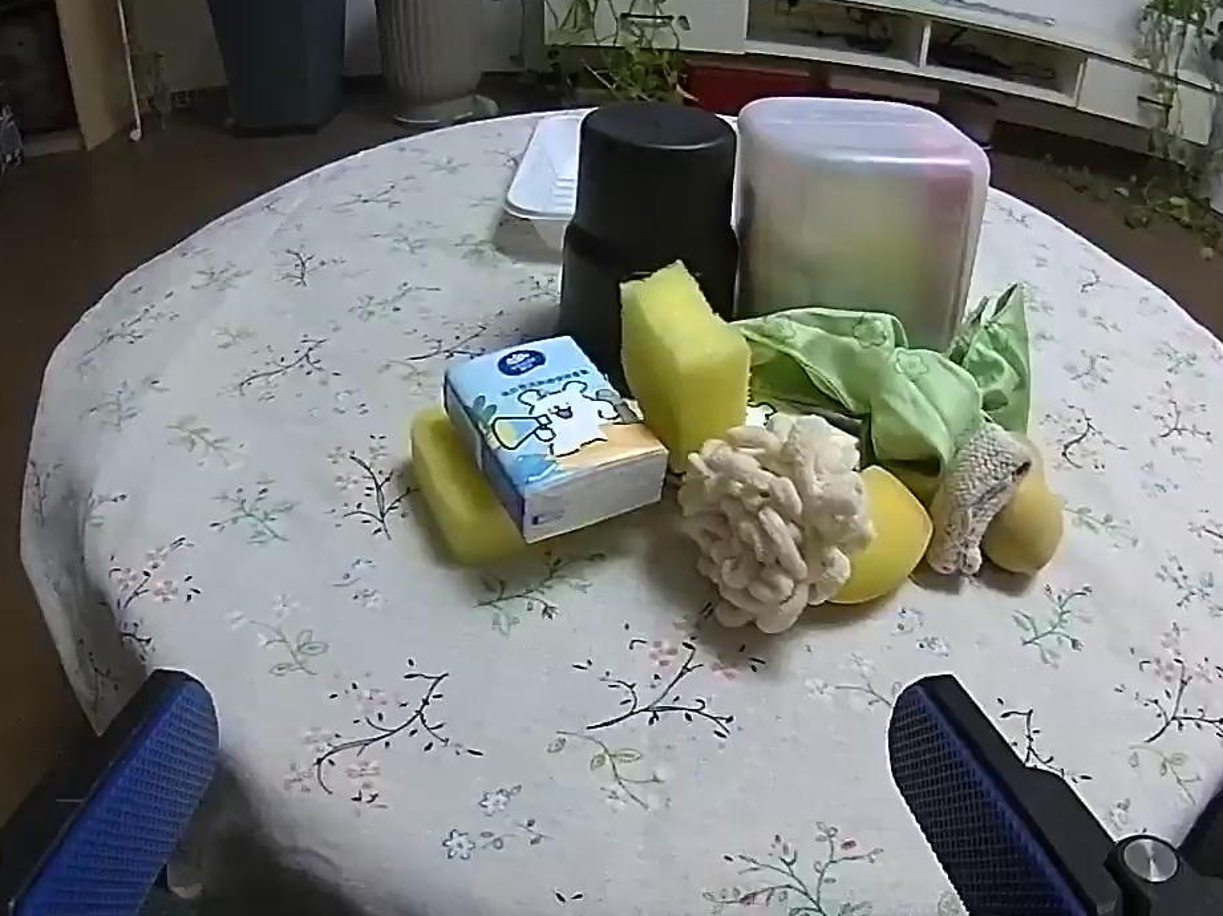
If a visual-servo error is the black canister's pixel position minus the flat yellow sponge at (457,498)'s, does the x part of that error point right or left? right
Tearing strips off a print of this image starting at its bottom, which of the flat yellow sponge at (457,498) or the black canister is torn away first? the flat yellow sponge
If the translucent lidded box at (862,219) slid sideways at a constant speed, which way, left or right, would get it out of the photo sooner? right
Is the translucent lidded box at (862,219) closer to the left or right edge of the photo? right
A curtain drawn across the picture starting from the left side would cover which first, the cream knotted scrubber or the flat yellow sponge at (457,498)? the flat yellow sponge
